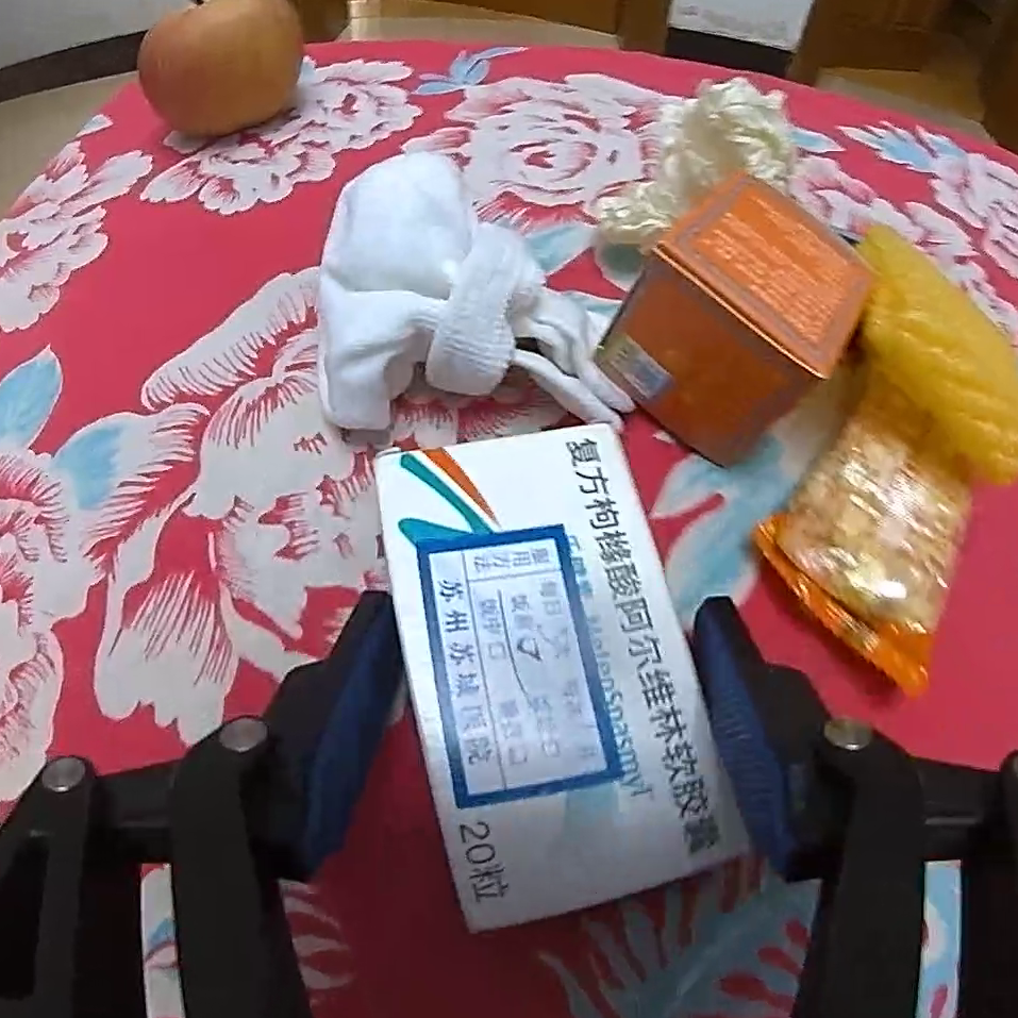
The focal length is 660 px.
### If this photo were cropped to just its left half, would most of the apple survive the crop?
yes

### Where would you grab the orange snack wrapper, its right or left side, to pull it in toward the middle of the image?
left

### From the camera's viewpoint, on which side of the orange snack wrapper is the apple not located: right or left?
right

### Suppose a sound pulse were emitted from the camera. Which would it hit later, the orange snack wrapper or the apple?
the apple

